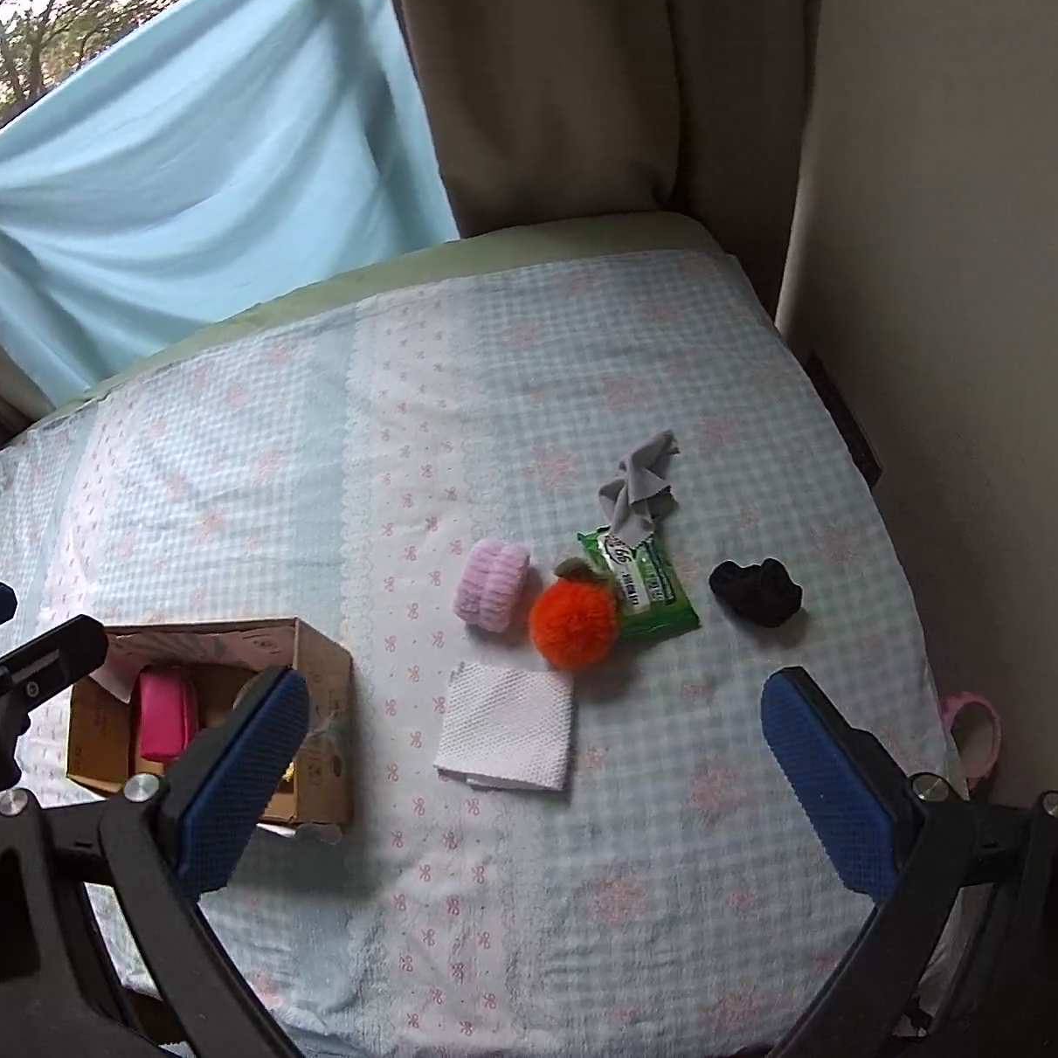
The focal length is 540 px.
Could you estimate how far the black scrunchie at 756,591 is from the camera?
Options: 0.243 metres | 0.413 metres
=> 0.413 metres
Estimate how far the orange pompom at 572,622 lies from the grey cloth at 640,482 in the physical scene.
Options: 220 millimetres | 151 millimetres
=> 151 millimetres
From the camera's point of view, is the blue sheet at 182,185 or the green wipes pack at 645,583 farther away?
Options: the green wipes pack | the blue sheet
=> the blue sheet
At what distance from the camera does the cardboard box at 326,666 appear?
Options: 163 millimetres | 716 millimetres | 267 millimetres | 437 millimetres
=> 437 millimetres
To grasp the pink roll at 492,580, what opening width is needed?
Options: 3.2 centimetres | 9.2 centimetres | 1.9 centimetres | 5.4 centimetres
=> 5.4 centimetres
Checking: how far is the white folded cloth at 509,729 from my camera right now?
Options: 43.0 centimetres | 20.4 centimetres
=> 43.0 centimetres
